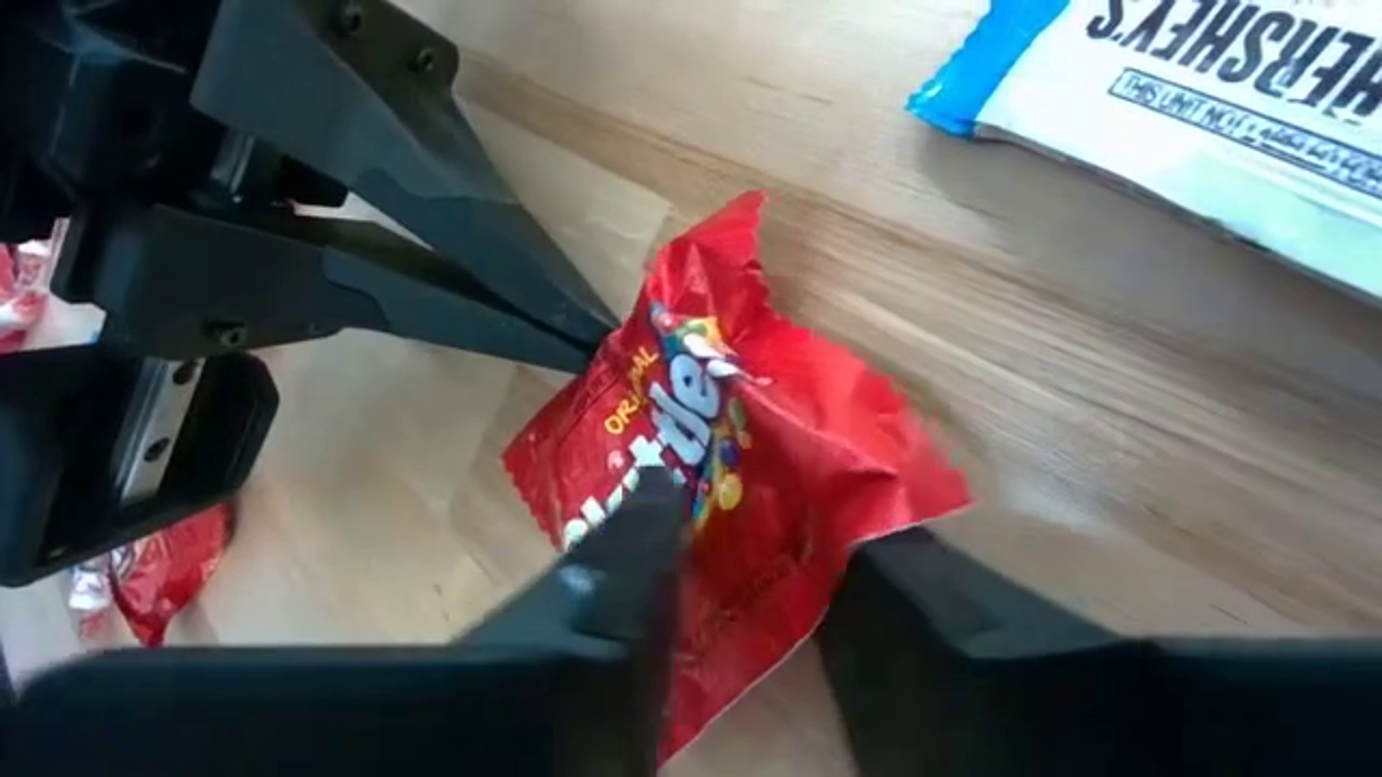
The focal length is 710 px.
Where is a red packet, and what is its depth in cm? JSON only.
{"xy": [722, 396], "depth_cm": 10.0}
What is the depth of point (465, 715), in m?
0.04
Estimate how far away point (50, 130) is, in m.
0.11
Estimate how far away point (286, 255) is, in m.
0.12
